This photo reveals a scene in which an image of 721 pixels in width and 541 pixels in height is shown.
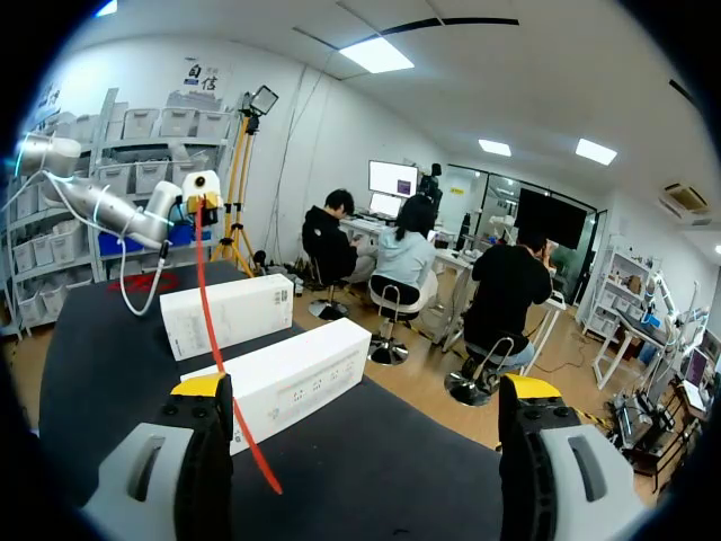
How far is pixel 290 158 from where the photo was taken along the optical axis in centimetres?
241.7

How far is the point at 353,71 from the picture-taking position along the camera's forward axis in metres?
2.12

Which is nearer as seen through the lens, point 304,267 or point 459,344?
point 459,344

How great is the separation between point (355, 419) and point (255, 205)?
2.53m

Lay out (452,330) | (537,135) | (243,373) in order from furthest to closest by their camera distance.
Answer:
(537,135), (452,330), (243,373)

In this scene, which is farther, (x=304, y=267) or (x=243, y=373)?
(x=304, y=267)

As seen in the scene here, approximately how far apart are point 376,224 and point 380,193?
46.6 centimetres

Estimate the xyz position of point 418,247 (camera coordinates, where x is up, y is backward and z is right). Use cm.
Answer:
(15.5, -128.4, 28.8)

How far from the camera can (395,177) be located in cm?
235.9

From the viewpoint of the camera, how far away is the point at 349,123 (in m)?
2.83

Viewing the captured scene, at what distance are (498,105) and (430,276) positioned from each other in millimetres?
2453

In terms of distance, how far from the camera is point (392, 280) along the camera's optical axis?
1339 millimetres

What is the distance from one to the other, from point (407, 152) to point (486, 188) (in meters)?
2.25

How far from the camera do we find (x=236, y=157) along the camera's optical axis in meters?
1.49

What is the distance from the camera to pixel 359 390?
37.9cm

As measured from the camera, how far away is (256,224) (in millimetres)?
2410

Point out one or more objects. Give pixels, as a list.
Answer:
- red tape (213, 338)

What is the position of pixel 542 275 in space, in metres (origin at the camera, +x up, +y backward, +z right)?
(0.000, -1.027, 0.950)
